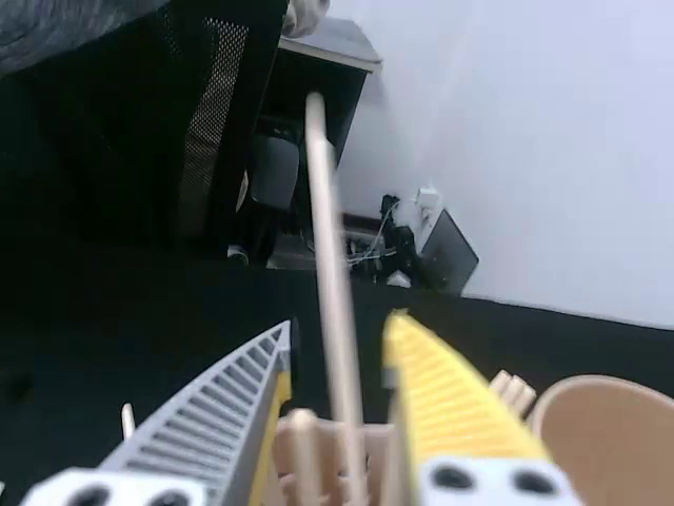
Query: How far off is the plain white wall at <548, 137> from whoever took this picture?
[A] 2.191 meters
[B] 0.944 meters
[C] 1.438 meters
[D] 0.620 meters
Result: [B] 0.944 meters
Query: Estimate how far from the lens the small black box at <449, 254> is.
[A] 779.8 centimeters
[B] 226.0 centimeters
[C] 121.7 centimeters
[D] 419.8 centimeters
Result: [C] 121.7 centimeters
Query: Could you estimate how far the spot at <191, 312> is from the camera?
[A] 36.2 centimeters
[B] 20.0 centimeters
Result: [A] 36.2 centimeters
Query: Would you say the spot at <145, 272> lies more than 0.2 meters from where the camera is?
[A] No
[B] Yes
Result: [B] Yes
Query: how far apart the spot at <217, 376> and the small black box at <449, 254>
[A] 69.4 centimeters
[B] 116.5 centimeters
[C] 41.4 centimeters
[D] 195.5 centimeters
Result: [B] 116.5 centimeters
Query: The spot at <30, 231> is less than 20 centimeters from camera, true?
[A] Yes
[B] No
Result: [B] No
